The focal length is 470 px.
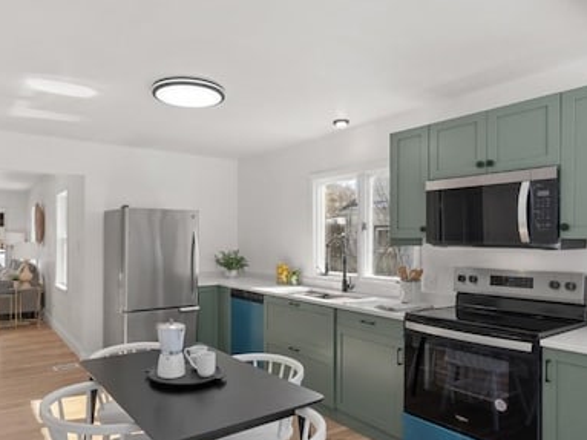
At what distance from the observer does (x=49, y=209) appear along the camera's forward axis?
6615 millimetres

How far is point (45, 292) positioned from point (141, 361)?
5.51 m

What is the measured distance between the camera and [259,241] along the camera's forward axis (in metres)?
5.46

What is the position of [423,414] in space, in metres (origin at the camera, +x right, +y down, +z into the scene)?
(0.76, 1.16, 2.79)

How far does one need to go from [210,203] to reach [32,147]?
6.64 feet

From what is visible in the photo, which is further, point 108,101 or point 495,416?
point 108,101

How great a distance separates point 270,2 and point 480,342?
1969 mm

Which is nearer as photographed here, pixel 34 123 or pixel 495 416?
pixel 495 416

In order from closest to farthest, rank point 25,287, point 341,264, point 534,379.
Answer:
point 534,379, point 341,264, point 25,287

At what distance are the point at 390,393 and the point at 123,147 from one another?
3708mm

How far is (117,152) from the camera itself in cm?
499

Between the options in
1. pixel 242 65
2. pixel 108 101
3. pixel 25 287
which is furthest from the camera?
pixel 25 287

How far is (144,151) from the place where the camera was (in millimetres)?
5190

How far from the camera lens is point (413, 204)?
129 inches

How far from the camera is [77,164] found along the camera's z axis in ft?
15.5

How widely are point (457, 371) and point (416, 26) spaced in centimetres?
182

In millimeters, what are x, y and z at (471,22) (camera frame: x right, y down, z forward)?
(822, -918, 2295)

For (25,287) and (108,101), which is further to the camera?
(25,287)

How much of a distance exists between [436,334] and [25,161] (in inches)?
157

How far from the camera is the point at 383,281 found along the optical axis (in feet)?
13.1

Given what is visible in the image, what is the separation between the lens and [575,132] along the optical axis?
2.49 metres

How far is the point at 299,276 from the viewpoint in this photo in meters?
4.80

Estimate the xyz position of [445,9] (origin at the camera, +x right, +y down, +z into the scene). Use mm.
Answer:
(664, -924, 2169)
